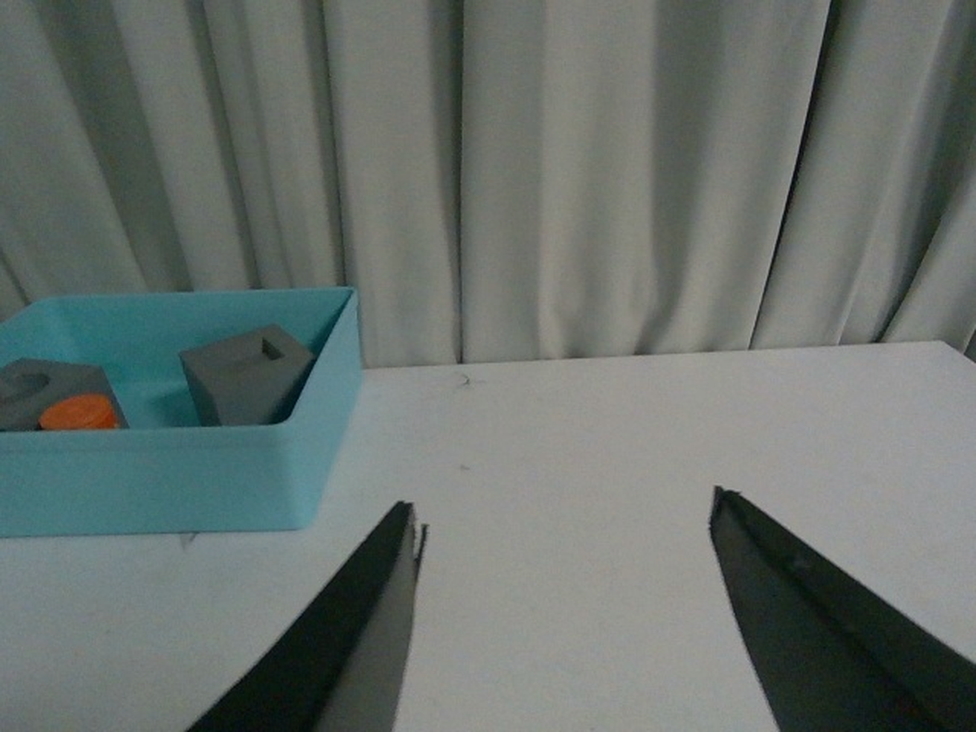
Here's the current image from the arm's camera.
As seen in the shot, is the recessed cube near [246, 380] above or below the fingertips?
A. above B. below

A

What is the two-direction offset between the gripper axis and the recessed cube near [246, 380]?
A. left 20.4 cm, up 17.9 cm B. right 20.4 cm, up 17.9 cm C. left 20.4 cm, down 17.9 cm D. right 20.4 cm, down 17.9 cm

C

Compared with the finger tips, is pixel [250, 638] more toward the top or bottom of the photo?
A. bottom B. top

A

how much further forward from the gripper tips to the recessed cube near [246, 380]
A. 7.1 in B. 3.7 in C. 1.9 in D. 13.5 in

D

